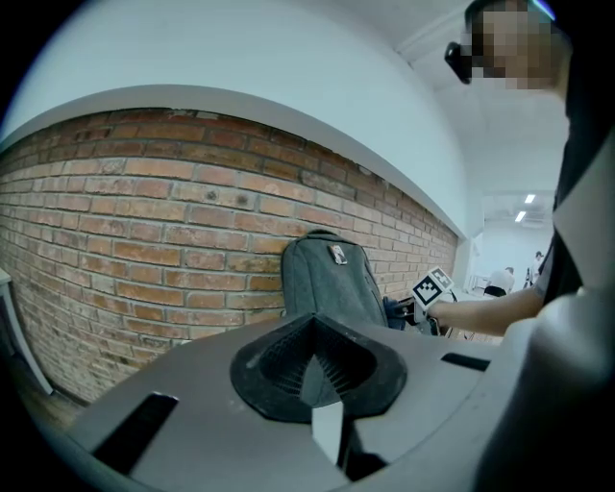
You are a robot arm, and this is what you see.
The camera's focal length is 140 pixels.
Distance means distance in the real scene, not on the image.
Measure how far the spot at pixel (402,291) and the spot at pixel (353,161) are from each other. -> 79.8 cm
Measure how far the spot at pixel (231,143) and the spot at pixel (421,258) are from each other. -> 122.7 cm
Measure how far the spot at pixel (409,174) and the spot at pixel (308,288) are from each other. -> 59.3 cm
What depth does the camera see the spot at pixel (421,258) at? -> Depth: 88.2 cm.
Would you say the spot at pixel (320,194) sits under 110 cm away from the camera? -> yes
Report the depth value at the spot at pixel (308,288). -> I'd estimate 30.4 cm.
